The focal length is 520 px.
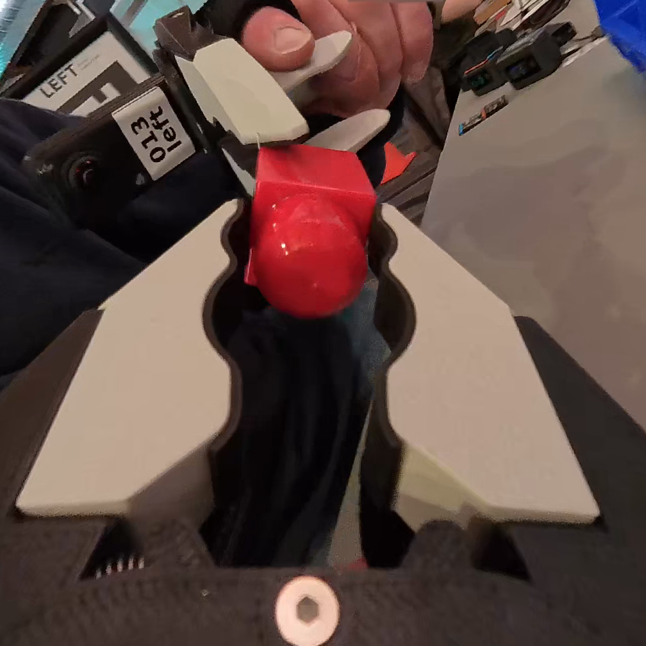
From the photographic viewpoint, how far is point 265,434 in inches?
15.20

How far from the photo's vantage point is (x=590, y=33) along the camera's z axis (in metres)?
0.738

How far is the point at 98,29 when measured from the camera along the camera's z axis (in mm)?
814

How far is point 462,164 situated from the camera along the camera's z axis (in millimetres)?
659

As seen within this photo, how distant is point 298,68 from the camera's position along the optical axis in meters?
0.167

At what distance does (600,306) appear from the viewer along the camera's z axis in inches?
11.65

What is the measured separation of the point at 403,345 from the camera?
0.091 metres

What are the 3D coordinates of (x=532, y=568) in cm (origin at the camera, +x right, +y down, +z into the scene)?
(2.3, 2.6, 6.2)

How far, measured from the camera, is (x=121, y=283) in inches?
14.37

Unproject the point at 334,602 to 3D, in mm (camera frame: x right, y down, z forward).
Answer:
(1, 27, 55)

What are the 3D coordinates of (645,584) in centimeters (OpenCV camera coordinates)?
(3.5, 2.7, 6.1)

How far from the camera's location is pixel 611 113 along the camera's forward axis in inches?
18.63
